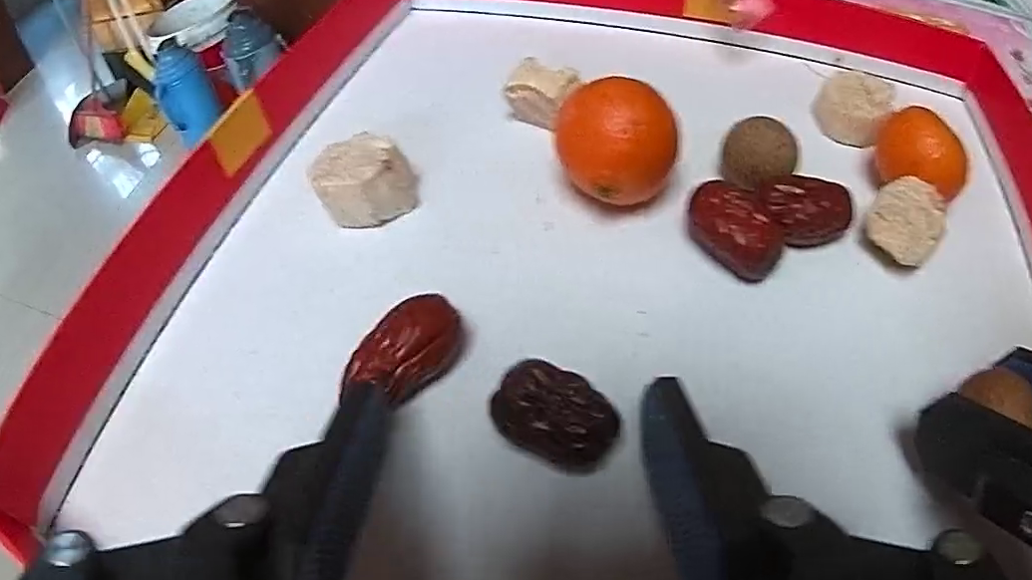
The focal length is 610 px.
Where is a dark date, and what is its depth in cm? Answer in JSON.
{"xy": [554, 415], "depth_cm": 11.5}
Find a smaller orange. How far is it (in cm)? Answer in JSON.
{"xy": [921, 150], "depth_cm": 14.7}
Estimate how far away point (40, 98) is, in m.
2.204
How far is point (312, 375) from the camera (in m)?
0.141
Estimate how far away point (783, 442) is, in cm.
12.0
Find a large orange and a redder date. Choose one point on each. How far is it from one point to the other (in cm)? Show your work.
Large orange: pixel (617, 139), depth ~ 14.8 cm
Redder date: pixel (408, 348), depth ~ 12.8 cm
Offset across the image ~ 6.8 cm
Depth offset = 14.8 - 12.8 = 2.0 cm
Distance = sqrt(offset across the image**2 + depth offset**2) = sqrt(6.8**2 + 2.0**2) = 7.1 cm
